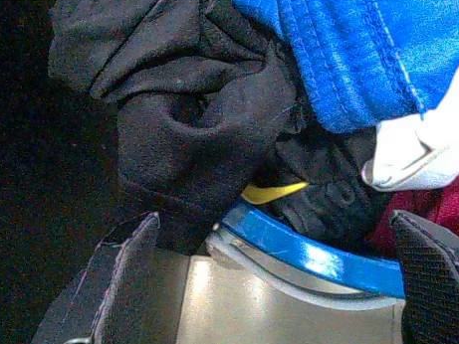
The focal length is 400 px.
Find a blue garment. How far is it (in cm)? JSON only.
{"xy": [381, 16], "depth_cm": 13.1}
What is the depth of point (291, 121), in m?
0.17
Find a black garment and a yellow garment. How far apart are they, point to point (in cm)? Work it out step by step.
Black garment: pixel (153, 39), depth: about 15.5 cm
Yellow garment: pixel (255, 195), depth: about 20.8 cm
Gap across the image: about 7.7 cm
Depth gap = 20.8 - 15.5 = 5.3 cm
Distance = sqrt(gap across the image^2 + depth gap^2) = sqrt(7.7^2 + 5.3^2) = 9.3 cm
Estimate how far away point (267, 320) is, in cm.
64.7
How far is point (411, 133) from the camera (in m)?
0.17
